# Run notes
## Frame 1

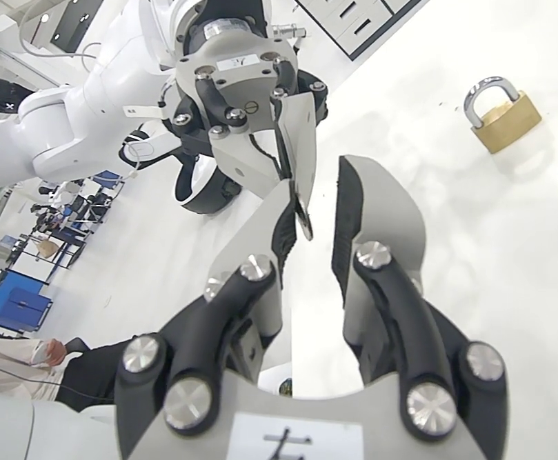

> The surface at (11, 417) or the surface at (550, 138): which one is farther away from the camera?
surface at (11, 417)
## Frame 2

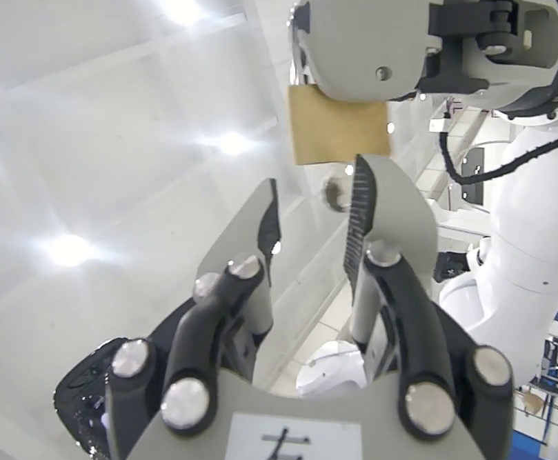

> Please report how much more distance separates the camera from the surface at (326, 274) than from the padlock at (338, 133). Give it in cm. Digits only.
492.4
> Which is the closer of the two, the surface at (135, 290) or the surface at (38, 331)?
surface at (38, 331)
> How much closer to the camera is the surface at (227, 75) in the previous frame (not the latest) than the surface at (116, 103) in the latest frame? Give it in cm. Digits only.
252.3
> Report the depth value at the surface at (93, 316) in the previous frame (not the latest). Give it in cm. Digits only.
357.5
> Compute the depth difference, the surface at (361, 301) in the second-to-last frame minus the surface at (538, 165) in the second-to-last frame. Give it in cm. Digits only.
-13.0
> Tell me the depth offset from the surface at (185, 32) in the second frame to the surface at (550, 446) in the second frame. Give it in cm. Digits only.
116.7
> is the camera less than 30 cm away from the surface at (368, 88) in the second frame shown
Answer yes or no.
Yes.
